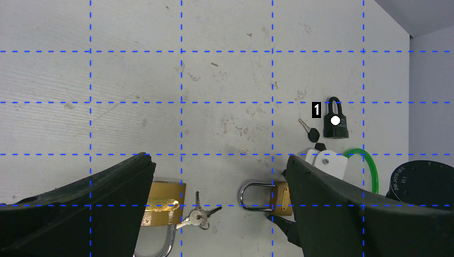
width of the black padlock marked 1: 4.7 centimeters
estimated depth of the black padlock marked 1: 46.7 centimeters
